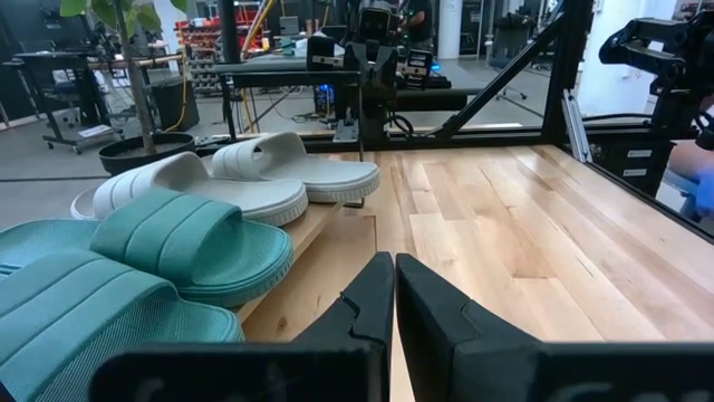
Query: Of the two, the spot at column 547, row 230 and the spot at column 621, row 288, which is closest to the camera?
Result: The spot at column 621, row 288
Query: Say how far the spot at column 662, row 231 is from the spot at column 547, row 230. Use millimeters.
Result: 102 millimeters
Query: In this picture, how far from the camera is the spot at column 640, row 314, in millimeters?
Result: 255 millimeters
